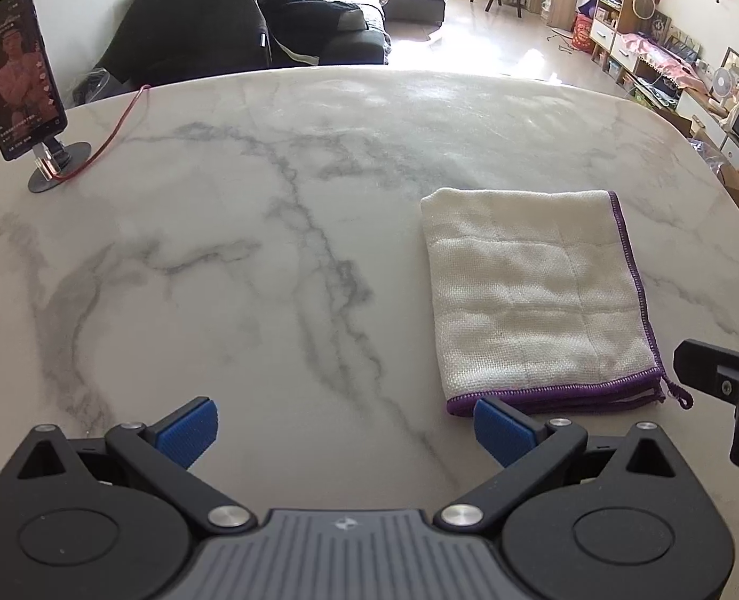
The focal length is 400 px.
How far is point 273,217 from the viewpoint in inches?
9.87

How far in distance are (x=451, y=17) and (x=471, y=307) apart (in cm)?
349.4

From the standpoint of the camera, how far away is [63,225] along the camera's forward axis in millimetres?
253

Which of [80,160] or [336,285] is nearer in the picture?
[336,285]

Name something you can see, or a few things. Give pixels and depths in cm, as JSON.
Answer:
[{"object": "white towel", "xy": [533, 295], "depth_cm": 21.4}, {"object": "stand", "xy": [63, 158], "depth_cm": 29.7}, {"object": "marble table", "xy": [249, 258], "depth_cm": 23.0}]

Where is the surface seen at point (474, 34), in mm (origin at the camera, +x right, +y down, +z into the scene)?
(819, -1983, 2434)

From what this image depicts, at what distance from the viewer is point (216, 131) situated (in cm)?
31.7

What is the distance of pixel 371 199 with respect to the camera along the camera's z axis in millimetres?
261

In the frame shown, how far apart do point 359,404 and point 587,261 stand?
0.170 metres

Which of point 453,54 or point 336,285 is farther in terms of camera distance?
point 453,54

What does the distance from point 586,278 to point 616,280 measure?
0.074 feet

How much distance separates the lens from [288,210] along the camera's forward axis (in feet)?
0.835

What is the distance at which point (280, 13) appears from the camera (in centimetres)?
91.5

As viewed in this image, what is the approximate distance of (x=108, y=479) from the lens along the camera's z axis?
0.073 meters

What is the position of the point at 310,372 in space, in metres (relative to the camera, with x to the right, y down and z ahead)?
(-0.028, 0.035, 0.190)

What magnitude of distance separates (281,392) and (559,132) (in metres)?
0.341

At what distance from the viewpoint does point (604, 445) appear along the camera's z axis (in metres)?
0.080

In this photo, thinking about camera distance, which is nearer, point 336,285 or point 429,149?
point 336,285
